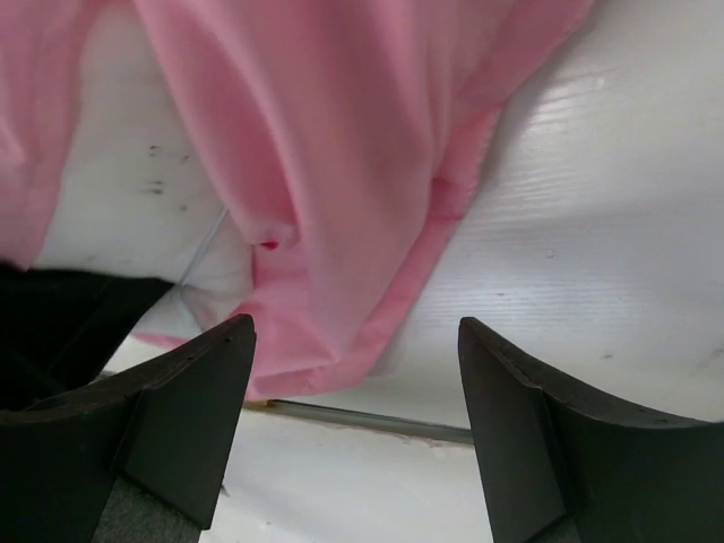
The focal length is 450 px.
estimated 3D distance, pixel [155, 302] to pixel [43, 511]: 0.21m.
measured depth of pixel [472, 209]: 0.25m.
pixel [651, 160] / pixel [472, 209] distance: 0.09m.
viewer distance to pixel [155, 302]: 0.25m.
point-to-point distance pixel [473, 377]–pixel [511, 460]: 0.04m.
